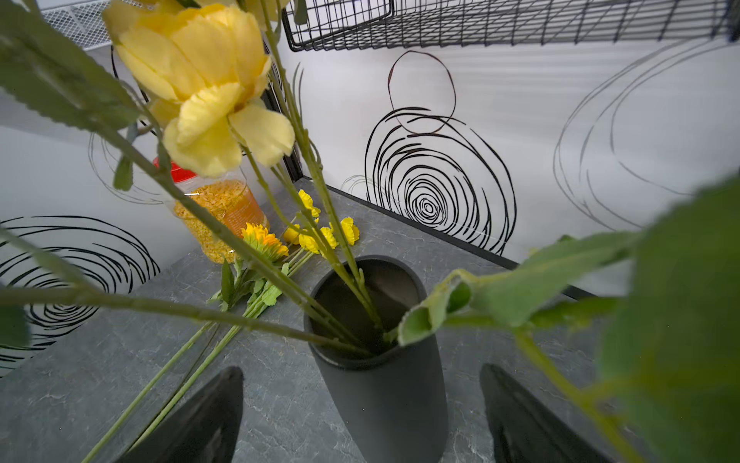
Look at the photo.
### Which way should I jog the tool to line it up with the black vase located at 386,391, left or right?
Right.

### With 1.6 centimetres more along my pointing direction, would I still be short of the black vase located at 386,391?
Yes.

